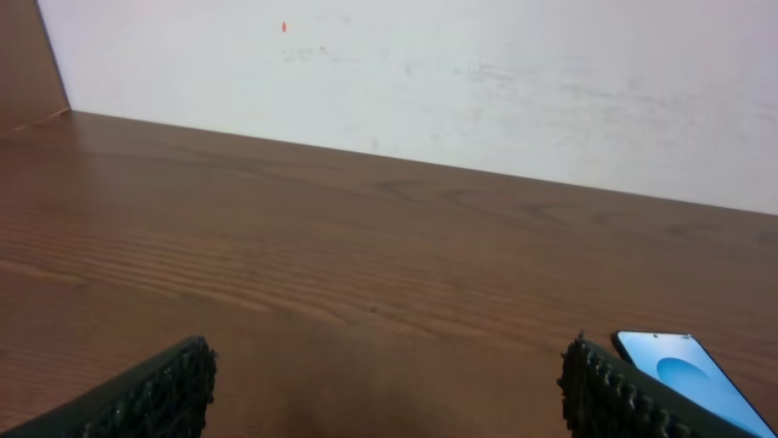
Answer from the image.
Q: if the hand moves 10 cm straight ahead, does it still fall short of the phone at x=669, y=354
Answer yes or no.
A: Yes.
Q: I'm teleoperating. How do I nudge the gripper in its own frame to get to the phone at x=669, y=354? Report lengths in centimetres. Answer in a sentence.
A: The hand-frame displacement from the fingertips to the phone at x=669, y=354 is 22.8 cm right, 16.9 cm down and 17.0 cm forward.
